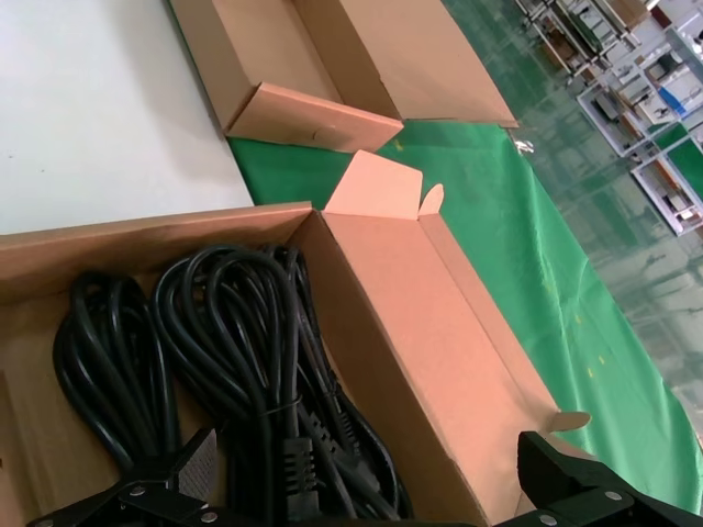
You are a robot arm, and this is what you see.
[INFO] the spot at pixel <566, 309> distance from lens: 21.3 inches
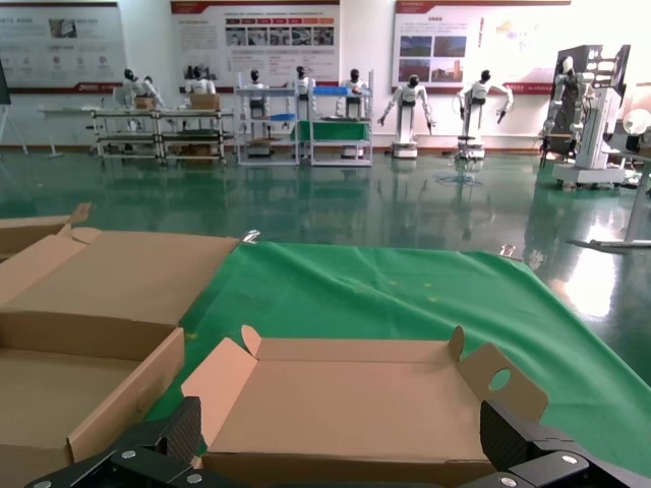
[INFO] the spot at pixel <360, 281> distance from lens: 25.8 inches
